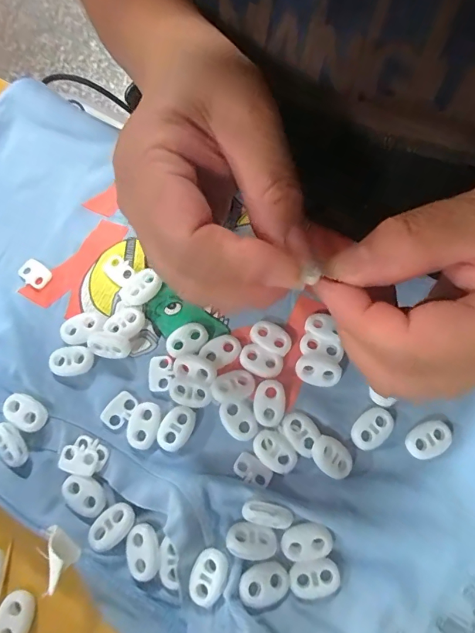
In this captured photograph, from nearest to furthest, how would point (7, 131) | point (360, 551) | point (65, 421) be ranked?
point (360, 551) < point (65, 421) < point (7, 131)

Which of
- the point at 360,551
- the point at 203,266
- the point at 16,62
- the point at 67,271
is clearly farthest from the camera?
the point at 16,62

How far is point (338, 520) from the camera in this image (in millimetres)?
180

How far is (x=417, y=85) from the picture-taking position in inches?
7.56

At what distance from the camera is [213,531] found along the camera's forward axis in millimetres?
187

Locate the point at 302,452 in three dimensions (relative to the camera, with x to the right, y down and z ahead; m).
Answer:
(0.031, 0.065, 0.196)

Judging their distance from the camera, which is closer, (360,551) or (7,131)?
(360,551)

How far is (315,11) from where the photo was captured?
0.188 meters

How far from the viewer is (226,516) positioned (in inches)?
7.43

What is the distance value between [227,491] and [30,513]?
90 millimetres

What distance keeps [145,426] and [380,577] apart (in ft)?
0.406

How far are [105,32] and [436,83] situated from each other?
20.3cm

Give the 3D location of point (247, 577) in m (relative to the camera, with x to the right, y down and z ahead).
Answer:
(0.004, 0.112, 0.177)

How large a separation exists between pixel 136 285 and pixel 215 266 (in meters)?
0.096

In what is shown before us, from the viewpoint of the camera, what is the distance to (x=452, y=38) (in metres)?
0.177

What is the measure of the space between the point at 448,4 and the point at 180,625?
0.939ft

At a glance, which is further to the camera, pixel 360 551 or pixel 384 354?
pixel 360 551

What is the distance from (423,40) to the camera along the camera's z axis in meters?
0.181

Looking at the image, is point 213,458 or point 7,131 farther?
point 7,131

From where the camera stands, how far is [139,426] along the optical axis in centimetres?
20.2

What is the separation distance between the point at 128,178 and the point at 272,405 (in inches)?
4.74

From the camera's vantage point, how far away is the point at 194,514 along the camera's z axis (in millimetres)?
180

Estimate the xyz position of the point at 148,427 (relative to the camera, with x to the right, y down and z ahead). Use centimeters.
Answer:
(-4.4, 5.4, 20.2)
